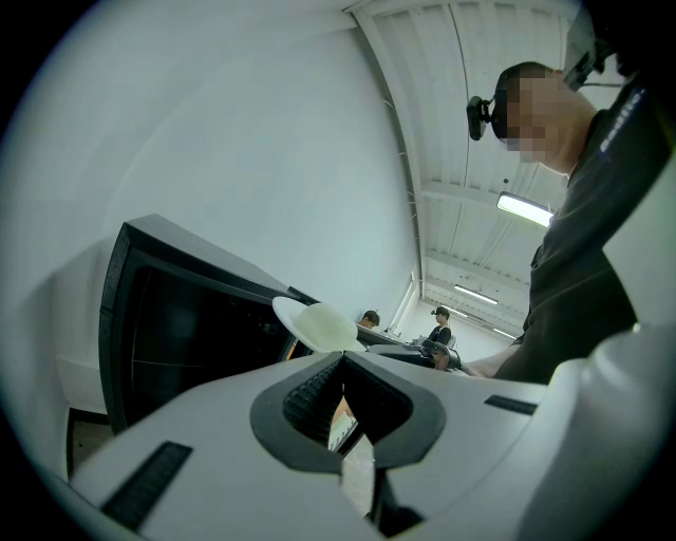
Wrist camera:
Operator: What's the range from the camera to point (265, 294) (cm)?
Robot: About 27.9 centimetres.
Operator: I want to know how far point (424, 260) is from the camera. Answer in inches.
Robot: About 137.3 inches.
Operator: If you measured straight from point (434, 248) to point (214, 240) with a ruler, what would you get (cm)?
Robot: About 370.1 centimetres.
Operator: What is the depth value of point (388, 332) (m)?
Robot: About 3.141 metres.
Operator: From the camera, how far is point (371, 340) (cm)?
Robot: About 40.6 centimetres.
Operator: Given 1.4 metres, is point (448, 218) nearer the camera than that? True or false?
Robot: False.
